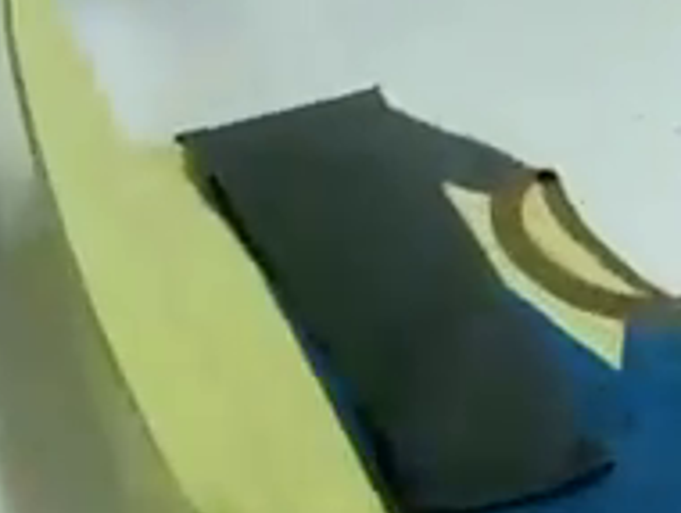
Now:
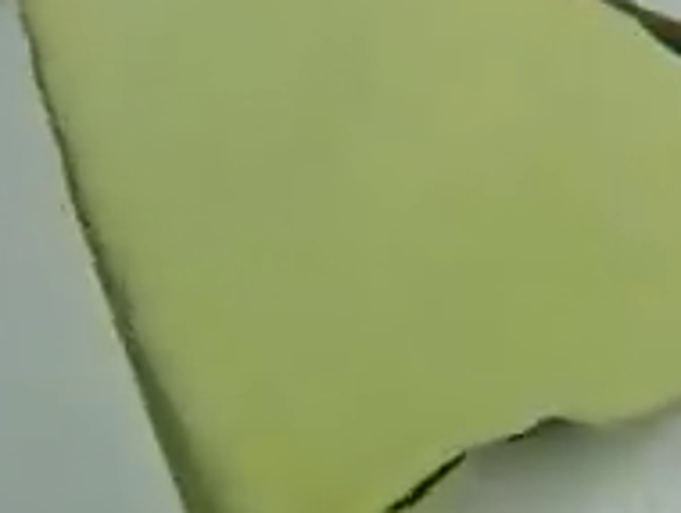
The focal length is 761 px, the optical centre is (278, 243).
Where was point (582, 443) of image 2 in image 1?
out of view
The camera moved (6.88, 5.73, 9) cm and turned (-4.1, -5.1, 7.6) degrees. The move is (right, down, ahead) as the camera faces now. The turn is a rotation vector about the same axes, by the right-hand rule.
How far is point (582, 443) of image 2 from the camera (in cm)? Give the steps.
Match in image 1: out of view, so can't triangulate
Estimated depth ≈ 14.8 cm
